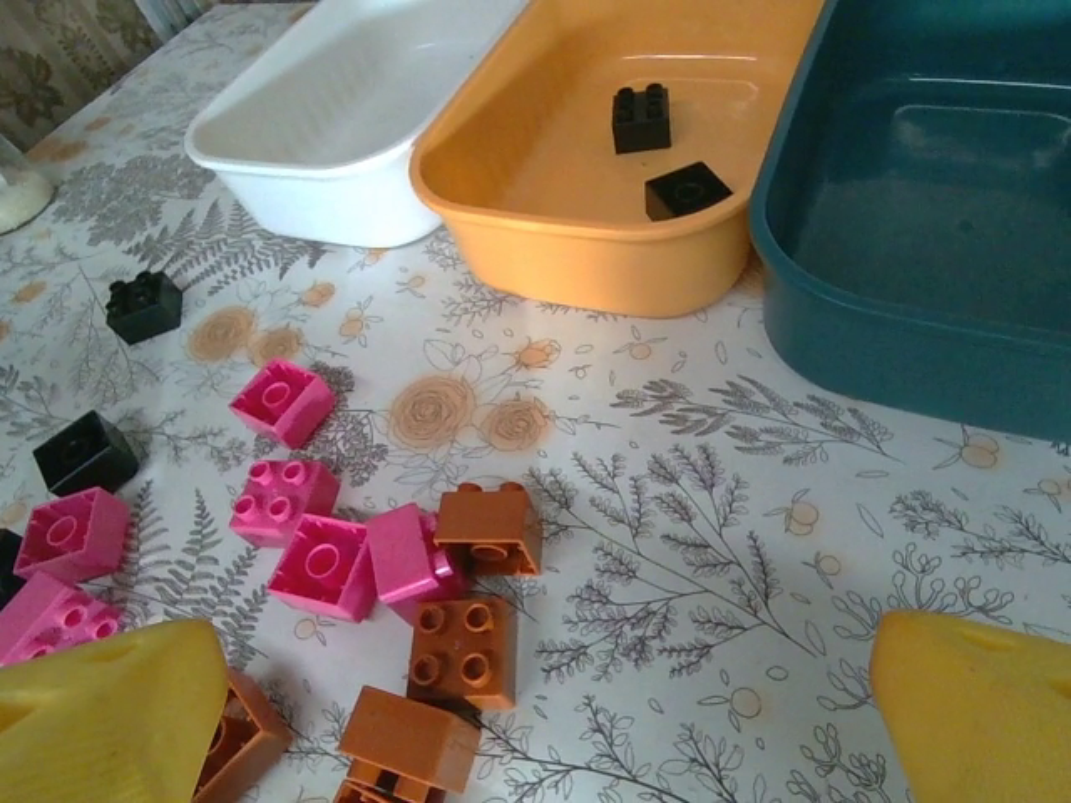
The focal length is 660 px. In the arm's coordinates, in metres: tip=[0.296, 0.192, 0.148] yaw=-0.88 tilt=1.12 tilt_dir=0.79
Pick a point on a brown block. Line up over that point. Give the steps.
Brown block: at (462, 659)
Where the gripper would land: (639, 789)
Gap right in the picture: about -0.049 m
Gap up in the picture: about 0.034 m
Picture right, in the arm's axes = (cos(yaw), sin(yaw)) = (cos(-0.88), sin(-0.88)) = (0.637, -0.771)
Picture up, in the arm's axes = (-sin(yaw), cos(yaw)) = (0.771, 0.637)
Move = gap right * picture right + gap up * picture up = -0.049 * (0.637, -0.771) + 0.034 * (0.771, 0.637) = (-0.005, 0.059) m
Goal = tip + move = (0.296, 0.192) + (-0.005, 0.059) = (0.291, 0.251) m
Length of the move = sqrt((-0.005)^2 + 0.059^2) = 0.059 m
Lined up to begin with (within 0.02 m)? 0.059 >= 0.02, so no
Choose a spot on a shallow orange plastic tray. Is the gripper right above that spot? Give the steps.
Shallow orange plastic tray: at (522, 174)
Where the gripper would land: (639, 789)
Gap right in the picture: about -0.032 m
Gap up in the picture: about 0.307 m
Picture right, in the arm's axes = (cos(yaw), sin(yaw)) = (cos(-0.88), sin(-0.88)) = (0.637, -0.771)
Picture up, in the arm's axes = (-sin(yaw), cos(yaw)) = (0.771, 0.637)
Move = gap right * picture right + gap up * picture up = -0.032 * (0.637, -0.771) + 0.307 * (0.771, 0.637) = (0.216, 0.220) m
Goal = tip + move = (0.296, 0.192) + (0.216, 0.220) = (0.512, 0.412) m
Length of the move = sqrt(0.216^2 + 0.220^2) = 0.308 m
Lined up (within 0.02 m)? 0.308 >= 0.02, so no
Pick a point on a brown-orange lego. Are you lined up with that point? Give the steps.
Brown-orange lego: at (496, 526)
Where the gripper would land: (639, 789)
Gap right in the picture: about -0.038 m
Gap up in the picture: about 0.075 m
Picture right, in the arm's axes = (cos(yaw), sin(yaw)) = (cos(-0.88), sin(-0.88)) = (0.637, -0.771)
Picture up, in the arm's axes = (-sin(yaw), cos(yaw)) = (0.771, 0.637)
Move = gap right * picture right + gap up * picture up = -0.038 * (0.637, -0.771) + 0.075 * (0.771, 0.637) = (0.034, 0.077) m
Goal = tip + move = (0.296, 0.192) + (0.034, 0.077) = (0.330, 0.269) m
Length of the move = sqrt(0.034^2 + 0.077^2) = 0.084 m
Lined up (within 0.02 m)? 0.084 >= 0.02, so no
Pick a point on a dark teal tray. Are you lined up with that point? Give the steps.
Dark teal tray: at (909, 213)
Where the gripper would land: (639, 789)
Gap right in the picture: about 0.151 m
Gap up in the picture: about 0.225 m
Picture right, in the arm's axes = (cos(yaw), sin(yaw)) = (cos(-0.88), sin(-0.88)) = (0.637, -0.771)
Picture up, in the arm's axes = (-sin(yaw), cos(yaw)) = (0.771, 0.637)
Move = gap right * picture right + gap up * picture up = 0.151 * (0.637, -0.771) + 0.225 * (0.771, 0.637) = (0.270, 0.027) m
Goal = tip + move = (0.296, 0.192) + (0.270, 0.027) = (0.566, 0.219) m
Length of the move = sqrt(0.270^2 + 0.027^2) = 0.271 m
Lined up (within 0.02 m)? 0.271 >= 0.02, so no
